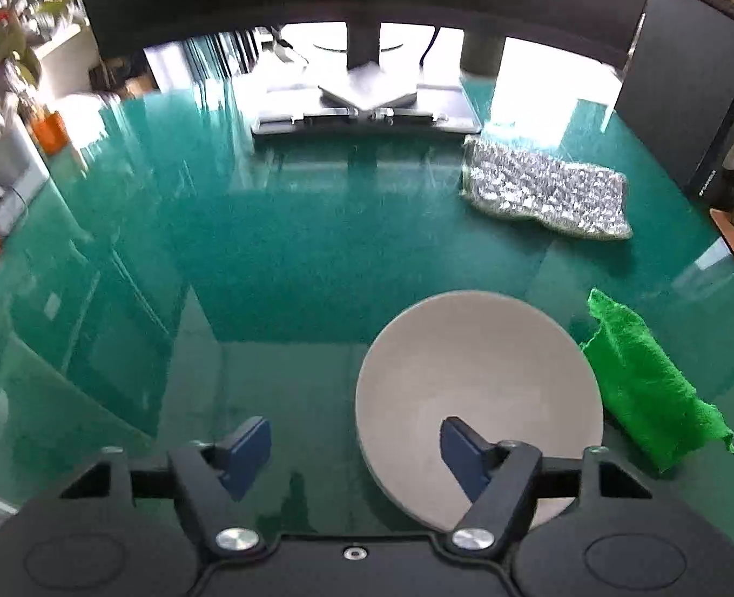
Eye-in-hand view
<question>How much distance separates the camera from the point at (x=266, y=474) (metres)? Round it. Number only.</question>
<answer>0.18</answer>
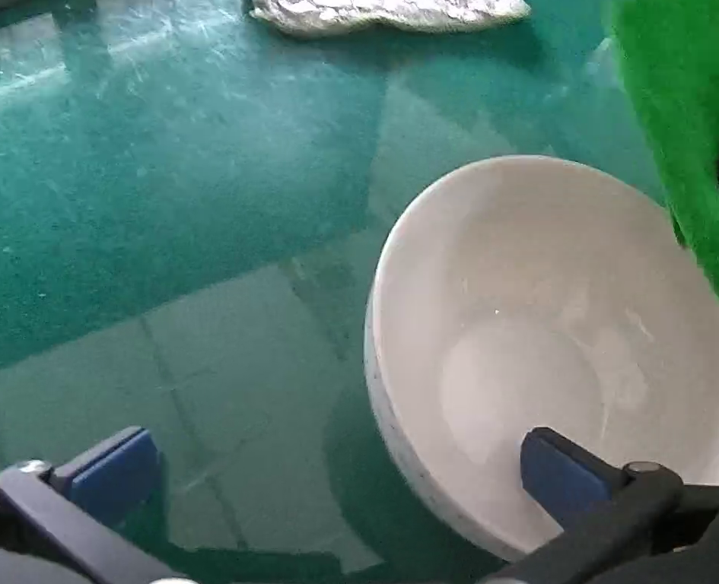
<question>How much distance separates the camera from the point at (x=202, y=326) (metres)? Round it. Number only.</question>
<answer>0.18</answer>
